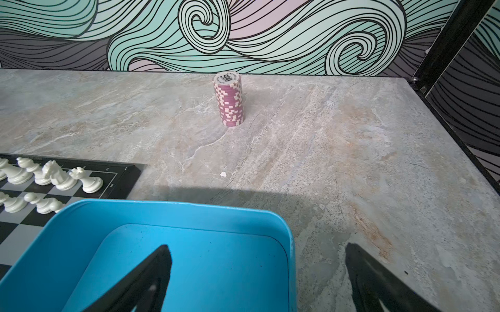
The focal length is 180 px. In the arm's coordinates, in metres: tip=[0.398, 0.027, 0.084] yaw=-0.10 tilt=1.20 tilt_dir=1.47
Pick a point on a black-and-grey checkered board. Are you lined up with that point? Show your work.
Black-and-grey checkered board: pixel (108, 170)
Spot straight below the gripper: (256, 280)
Gap right in the image: about -0.179 m
Gap up in the image: about 0.106 m
Image right, in the arm's axes = (cos(yaw), sin(yaw)) = (cos(-0.10), sin(-0.10)) = (0.995, -0.100)
Image up, in the arm's axes = (-sin(yaw), cos(yaw)) = (0.100, 0.995)
Move = gap right * image right + gap up * image up = -0.179 * (0.995, -0.100) + 0.106 * (0.100, 0.995) = (-0.168, 0.123) m
Goal = tip + move = (0.398, 0.027) + (-0.168, 0.123) = (0.230, 0.150) m
Distance to move = sqrt((-0.168)^2 + 0.123^2) = 0.208 m
Lined up (within 0.02 m)? 0.208 >= 0.02, so no
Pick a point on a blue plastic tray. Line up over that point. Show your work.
Blue plastic tray: pixel (231, 247)
Spot straight below the gripper: (256, 280)
Gap right in the image: about -0.023 m
Gap up in the image: about 0.025 m
Image right, in the arm's axes = (cos(yaw), sin(yaw)) = (cos(-0.10), sin(-0.10)) = (0.995, -0.100)
Image up, in the arm's axes = (-sin(yaw), cos(yaw)) = (0.100, 0.995)
Move = gap right * image right + gap up * image up = -0.023 * (0.995, -0.100) + 0.025 * (0.100, 0.995) = (-0.020, 0.027) m
Goal = tip + move = (0.398, 0.027) + (-0.020, 0.027) = (0.378, 0.054) m
Distance to move = sqrt((-0.020)^2 + 0.027^2) = 0.034 m
Lined up to begin with (within 0.02 m)? 0.034 >= 0.02, so no
